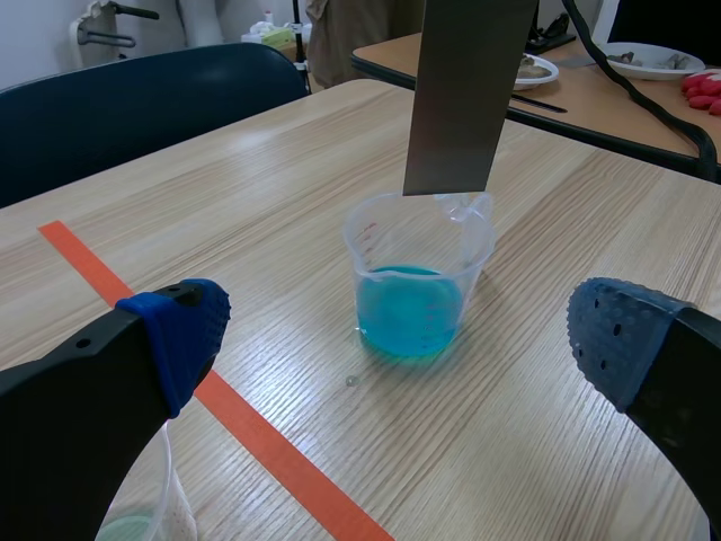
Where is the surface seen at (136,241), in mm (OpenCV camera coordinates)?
(-210, -35, 407)

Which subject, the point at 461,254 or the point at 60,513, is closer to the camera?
the point at 60,513

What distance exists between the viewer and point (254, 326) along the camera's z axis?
0.33 m

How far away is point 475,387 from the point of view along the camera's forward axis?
0.959ft

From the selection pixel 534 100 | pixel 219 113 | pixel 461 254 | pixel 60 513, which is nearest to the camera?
pixel 60 513

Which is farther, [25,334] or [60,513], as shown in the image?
[25,334]

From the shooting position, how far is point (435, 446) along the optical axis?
26.1 centimetres

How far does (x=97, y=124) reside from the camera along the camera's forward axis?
53.3cm

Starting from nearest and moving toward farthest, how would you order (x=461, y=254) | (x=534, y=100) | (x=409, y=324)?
(x=409, y=324), (x=461, y=254), (x=534, y=100)

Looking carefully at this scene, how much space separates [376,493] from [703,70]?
889mm

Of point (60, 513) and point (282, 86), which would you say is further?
point (282, 86)

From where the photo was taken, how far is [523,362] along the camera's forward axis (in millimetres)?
308

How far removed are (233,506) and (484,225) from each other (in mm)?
221

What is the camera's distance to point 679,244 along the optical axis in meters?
0.41

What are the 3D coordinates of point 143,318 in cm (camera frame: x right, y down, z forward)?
(-4.1, 0.7, 8.2)

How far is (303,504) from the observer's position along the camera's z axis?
236 millimetres

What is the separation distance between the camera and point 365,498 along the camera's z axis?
238mm

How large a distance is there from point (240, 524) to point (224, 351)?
4.72 inches

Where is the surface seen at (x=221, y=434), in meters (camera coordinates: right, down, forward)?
(-0.086, 0.094, 0.265)

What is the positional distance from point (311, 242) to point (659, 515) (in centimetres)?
31.3

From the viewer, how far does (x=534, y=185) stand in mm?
488

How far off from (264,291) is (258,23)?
2.17 meters

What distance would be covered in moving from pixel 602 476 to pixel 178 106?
0.62 meters
